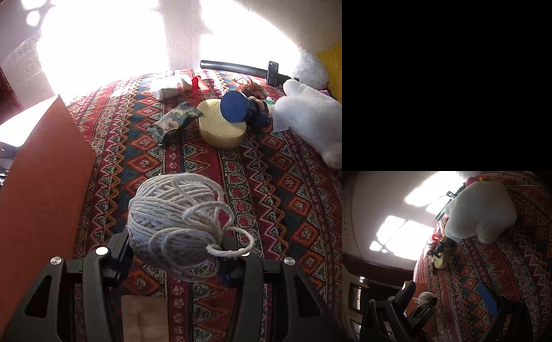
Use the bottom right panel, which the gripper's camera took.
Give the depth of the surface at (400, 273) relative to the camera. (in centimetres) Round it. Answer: 111 centimetres from the camera.
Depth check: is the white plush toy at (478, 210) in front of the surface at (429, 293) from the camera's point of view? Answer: yes
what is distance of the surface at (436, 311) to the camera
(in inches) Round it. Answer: 11 inches or so.
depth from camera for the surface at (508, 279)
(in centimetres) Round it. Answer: 11 centimetres from the camera.
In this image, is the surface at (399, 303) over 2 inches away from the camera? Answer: yes
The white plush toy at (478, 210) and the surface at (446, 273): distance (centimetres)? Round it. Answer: About 22 centimetres apart.
